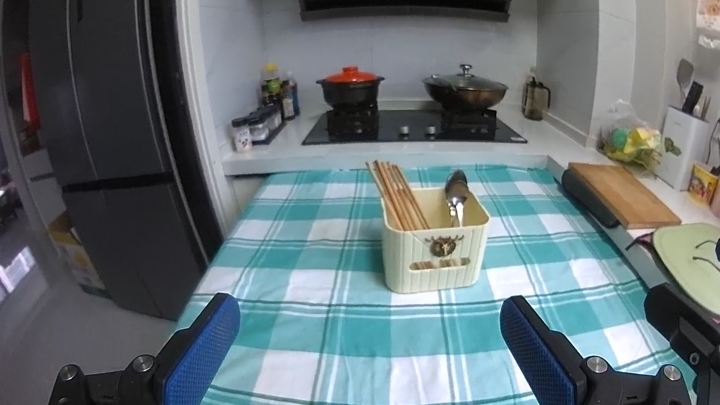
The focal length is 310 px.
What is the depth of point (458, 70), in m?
1.268
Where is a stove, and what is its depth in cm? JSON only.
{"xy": [366, 123], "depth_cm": 107.6}
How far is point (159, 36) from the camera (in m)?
0.632
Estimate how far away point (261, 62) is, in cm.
119.1
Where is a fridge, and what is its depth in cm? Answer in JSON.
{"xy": [116, 130], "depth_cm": 79.1}
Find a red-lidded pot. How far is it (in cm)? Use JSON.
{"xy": [352, 87], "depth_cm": 100.5}
